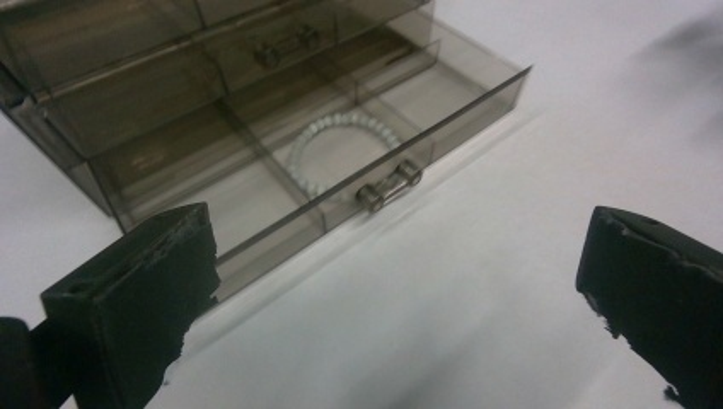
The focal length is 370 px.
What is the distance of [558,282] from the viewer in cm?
16.6

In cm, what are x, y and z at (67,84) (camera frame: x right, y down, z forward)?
(-11.6, -4.7, 14.4)

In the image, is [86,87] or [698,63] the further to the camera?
[698,63]

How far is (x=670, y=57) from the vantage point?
26.7 centimetres

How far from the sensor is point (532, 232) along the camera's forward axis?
18.2 cm

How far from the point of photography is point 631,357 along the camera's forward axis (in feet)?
0.48

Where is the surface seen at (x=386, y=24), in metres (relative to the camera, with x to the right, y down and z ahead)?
(0.016, -0.115, 0.235)

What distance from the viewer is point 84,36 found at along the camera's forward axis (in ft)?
0.46

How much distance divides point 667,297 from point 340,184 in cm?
12.1

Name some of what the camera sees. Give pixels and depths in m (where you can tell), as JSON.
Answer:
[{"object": "pale bead bracelet", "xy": [341, 154]}, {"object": "small metal handle", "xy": [387, 186], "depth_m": 0.181}]

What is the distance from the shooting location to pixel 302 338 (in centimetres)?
15.4

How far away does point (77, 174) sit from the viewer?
0.549 feet

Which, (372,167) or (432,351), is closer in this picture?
(432,351)

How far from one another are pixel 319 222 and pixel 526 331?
101 mm

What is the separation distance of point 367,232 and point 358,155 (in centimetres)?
5.2

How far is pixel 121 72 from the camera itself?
0.504 feet

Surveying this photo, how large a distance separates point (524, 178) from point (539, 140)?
3.3 centimetres

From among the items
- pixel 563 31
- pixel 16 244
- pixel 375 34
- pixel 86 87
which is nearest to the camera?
pixel 86 87
